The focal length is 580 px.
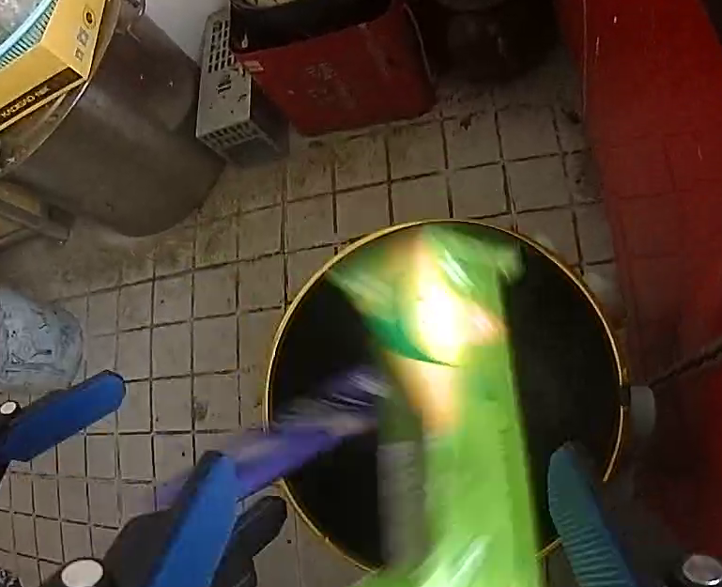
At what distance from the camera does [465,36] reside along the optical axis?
813 mm

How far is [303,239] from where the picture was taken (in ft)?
3.276

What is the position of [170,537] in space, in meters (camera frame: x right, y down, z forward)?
(-0.032, 0.039, 0.085)

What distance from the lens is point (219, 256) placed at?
105.2 centimetres

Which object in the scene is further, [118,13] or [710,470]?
[118,13]

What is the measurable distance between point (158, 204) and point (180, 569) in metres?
1.039

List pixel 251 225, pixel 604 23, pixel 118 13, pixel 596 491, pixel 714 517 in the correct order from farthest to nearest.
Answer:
pixel 251 225
pixel 118 13
pixel 604 23
pixel 714 517
pixel 596 491

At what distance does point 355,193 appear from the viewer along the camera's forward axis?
987 millimetres

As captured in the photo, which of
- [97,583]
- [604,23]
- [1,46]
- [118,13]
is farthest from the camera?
[118,13]

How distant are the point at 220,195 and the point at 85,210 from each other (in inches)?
10.56

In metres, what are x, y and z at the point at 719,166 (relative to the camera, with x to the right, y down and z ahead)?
(0.169, -0.062, 0.232)

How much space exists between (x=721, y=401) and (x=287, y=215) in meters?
0.841

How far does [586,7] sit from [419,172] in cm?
47.1

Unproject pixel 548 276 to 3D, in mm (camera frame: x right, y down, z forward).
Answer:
(122, -12, 363)

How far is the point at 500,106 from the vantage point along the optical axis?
3.076 ft

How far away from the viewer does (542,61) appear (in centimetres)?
93.2

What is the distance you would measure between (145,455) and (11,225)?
0.618 metres

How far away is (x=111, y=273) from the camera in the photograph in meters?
1.147

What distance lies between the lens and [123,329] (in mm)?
1101

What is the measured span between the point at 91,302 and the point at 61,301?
0.109 metres

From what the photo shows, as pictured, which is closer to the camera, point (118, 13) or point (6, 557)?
point (118, 13)

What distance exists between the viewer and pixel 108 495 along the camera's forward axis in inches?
40.69

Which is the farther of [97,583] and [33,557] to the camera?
[33,557]
